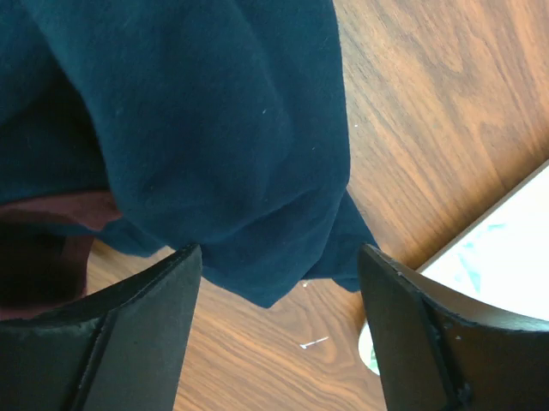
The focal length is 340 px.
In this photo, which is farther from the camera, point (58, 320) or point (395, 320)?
point (395, 320)

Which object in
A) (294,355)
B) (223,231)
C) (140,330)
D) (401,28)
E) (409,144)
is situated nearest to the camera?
(140,330)

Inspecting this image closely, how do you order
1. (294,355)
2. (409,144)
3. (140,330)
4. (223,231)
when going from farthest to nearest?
(294,355) → (409,144) → (223,231) → (140,330)

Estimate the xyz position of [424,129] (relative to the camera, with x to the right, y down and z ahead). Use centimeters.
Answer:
(9.2, -5.2, 21.6)

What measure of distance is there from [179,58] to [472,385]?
0.485 ft

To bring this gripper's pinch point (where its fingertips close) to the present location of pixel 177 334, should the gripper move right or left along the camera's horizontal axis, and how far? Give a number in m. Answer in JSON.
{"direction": "left", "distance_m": 0.035}

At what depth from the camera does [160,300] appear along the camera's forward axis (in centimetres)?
10.1

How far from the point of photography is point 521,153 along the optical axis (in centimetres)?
23.2

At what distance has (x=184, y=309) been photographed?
0.125m

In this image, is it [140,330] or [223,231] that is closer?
[140,330]

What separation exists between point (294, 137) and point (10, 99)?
13.4cm

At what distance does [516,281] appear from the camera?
10.78 inches

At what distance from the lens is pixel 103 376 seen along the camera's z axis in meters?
0.069

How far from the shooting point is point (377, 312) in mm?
120

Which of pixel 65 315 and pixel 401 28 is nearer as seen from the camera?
pixel 65 315

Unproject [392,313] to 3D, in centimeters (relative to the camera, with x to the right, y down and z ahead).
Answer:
(3.4, 3.2, 10.4)

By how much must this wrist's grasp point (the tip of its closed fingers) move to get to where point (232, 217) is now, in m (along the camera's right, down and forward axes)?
(-0.022, -0.015, 0.017)

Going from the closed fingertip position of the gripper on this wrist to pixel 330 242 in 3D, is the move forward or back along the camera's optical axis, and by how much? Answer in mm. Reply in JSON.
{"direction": "forward", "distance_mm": 81}

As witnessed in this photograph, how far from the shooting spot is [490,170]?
0.234 meters

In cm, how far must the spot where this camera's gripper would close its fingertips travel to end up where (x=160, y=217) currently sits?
5.8

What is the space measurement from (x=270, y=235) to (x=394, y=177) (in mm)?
100

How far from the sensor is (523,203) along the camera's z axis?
0.241 m

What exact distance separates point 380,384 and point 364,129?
0.244m

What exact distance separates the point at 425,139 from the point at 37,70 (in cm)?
21.7

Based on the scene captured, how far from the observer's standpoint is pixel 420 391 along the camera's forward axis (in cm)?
8.3

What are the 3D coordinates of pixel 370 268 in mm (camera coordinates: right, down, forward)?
(34, 22, 129)

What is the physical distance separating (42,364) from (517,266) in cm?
31.2
